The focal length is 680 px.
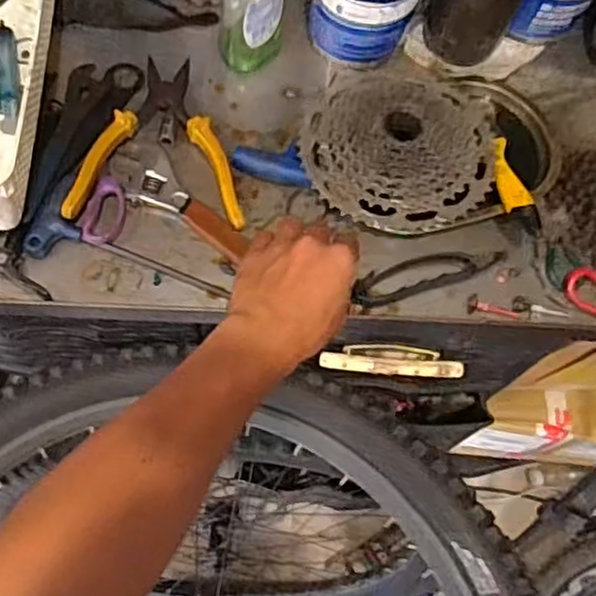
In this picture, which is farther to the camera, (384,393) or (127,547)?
(384,393)

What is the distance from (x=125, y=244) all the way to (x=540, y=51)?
1.569 ft

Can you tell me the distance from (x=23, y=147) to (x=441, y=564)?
0.521 metres

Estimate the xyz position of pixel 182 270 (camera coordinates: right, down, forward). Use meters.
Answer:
(-0.104, -0.025, 0.599)

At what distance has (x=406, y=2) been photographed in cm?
64.5

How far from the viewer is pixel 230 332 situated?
1.452ft

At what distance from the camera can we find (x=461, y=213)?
2.030ft

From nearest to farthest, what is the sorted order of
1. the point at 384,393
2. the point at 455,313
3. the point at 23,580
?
1. the point at 23,580
2. the point at 455,313
3. the point at 384,393

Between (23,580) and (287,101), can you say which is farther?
(287,101)

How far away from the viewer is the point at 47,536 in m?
0.292

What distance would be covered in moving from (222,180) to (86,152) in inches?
5.23

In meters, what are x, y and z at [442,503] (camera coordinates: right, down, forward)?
(0.130, 0.190, 0.654)

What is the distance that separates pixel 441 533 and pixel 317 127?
0.390 meters

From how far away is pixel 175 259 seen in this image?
1.976 ft

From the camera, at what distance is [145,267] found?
599 mm

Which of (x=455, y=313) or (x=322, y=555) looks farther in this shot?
(x=322, y=555)

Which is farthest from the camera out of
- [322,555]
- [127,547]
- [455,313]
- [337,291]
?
[322,555]

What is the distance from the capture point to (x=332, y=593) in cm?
122.9

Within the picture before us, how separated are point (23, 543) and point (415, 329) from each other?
46.5 cm

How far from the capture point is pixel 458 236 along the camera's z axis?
2.149 ft

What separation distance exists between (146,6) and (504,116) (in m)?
0.379

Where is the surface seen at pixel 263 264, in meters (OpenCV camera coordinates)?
(-0.026, -0.025, 0.501)

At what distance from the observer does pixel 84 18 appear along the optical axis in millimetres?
693
